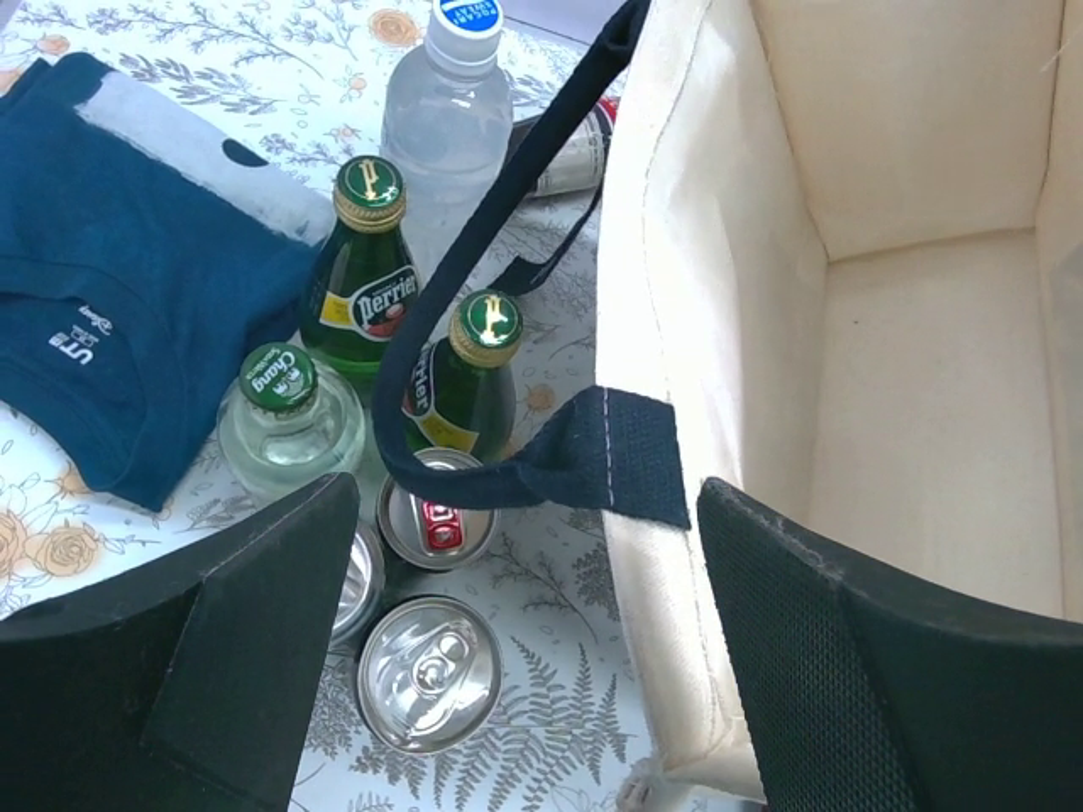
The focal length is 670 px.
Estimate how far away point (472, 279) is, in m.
0.466
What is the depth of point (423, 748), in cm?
23.3
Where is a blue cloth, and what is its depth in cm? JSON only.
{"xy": [141, 283], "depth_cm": 38.9}
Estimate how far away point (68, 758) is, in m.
0.062
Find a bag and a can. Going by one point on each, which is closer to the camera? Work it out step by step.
Bag: pixel (840, 257), depth ≈ 37.7 cm
Can: pixel (430, 667), depth ≈ 24.3 cm
Comparison: 24.3 < 37.7
Closer to the camera: can
